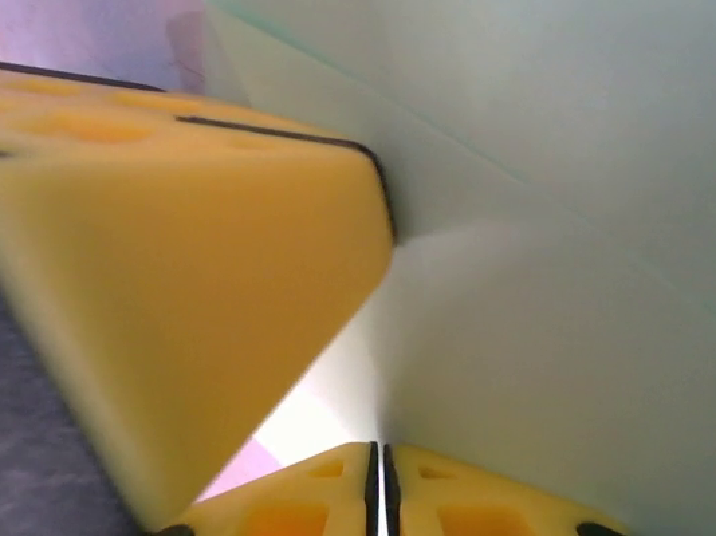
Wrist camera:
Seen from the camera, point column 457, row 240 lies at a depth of 6.1 cm.
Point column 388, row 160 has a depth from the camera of 6.3 cm.
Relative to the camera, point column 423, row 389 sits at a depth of 7.8 cm.
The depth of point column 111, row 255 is 3.9 cm.
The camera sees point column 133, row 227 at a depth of 4.0 cm.
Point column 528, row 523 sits 6.2 cm from the camera.
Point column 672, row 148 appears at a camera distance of 4.2 cm.
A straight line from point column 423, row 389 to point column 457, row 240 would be 2.7 cm long.
